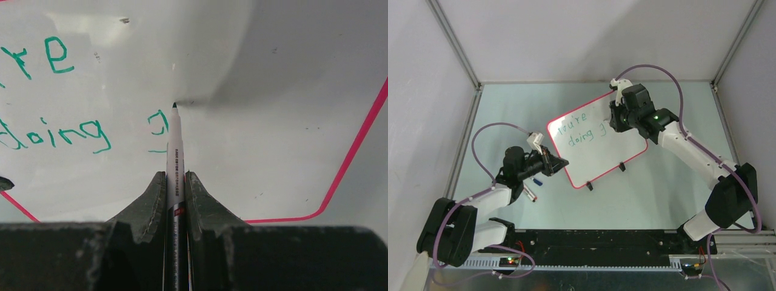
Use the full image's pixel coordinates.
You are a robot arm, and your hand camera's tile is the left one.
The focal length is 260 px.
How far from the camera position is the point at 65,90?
0.574 ft

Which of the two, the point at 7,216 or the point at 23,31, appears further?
the point at 7,216

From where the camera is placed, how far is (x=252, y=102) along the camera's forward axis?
0.614 ft

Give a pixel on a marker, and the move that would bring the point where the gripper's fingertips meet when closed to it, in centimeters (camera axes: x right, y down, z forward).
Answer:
(174,145), offset (-0.1, -1.8, -1.0)

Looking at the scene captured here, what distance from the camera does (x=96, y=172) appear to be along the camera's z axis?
0.804ft

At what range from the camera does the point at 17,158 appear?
0.228 metres

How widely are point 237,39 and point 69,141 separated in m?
0.154

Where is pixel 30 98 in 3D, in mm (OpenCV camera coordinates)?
(-118, -33, 179)

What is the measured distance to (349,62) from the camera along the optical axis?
0.549 feet

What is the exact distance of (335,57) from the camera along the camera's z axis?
164 mm

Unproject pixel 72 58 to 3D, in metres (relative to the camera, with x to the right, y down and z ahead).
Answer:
(-0.076, -0.054, 0.158)

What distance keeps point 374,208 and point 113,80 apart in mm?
334

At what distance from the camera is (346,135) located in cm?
21.3

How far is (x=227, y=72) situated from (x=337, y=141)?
4.55 inches

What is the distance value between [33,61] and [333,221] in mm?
359

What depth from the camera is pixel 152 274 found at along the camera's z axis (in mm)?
67

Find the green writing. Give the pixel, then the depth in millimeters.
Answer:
(52,141), 211 millimeters

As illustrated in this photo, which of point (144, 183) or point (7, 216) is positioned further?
point (7, 216)

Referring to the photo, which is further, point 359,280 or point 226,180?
point 226,180
